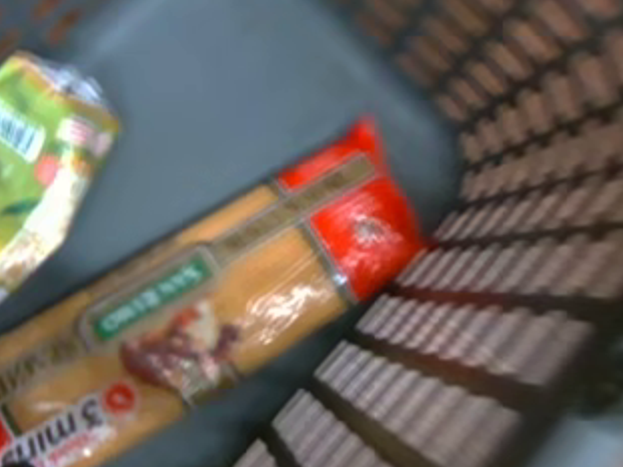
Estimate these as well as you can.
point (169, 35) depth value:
40.3 cm.
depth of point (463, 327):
25.2 cm.
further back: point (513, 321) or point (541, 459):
Point (513, 321).
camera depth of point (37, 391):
34.8 cm.
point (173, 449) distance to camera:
37.3 cm.
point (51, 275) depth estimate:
37.5 cm.
